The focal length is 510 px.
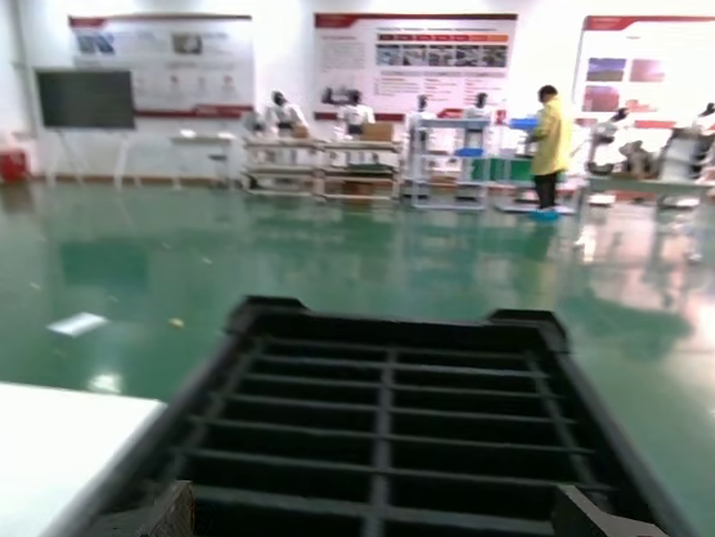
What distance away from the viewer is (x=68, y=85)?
634.5 centimetres

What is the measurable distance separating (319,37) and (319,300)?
14.839 feet

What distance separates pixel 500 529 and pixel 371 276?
331.6cm

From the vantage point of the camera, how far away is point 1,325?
8.639ft

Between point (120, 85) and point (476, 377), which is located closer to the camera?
point (476, 377)

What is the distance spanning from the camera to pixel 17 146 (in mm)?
6636

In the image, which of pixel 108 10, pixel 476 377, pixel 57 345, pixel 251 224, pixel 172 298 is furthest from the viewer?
pixel 108 10

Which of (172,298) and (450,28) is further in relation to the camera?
(450,28)

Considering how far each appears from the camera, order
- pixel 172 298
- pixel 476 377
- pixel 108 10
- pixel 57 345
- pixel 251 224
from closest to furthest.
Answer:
pixel 476 377, pixel 57 345, pixel 172 298, pixel 251 224, pixel 108 10

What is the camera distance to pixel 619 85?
5.92m

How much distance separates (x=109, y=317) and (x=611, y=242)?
14.168ft

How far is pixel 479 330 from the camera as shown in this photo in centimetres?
54.0

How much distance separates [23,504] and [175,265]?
3427 mm

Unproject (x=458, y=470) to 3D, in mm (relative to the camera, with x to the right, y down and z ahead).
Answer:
(76, 153, 379)

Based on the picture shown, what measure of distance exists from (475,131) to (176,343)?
4.55 metres

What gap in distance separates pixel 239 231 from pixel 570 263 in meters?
2.94

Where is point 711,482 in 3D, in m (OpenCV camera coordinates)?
(1.177, 0.710, 1.676)

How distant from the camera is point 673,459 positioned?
178.7cm

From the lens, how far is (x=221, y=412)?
1.378 feet

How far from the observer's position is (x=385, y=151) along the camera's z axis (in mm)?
6097

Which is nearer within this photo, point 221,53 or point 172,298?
point 172,298

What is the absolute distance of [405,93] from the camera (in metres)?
6.43

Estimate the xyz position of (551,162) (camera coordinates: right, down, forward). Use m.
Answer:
(1.825, -0.995, 4.824)
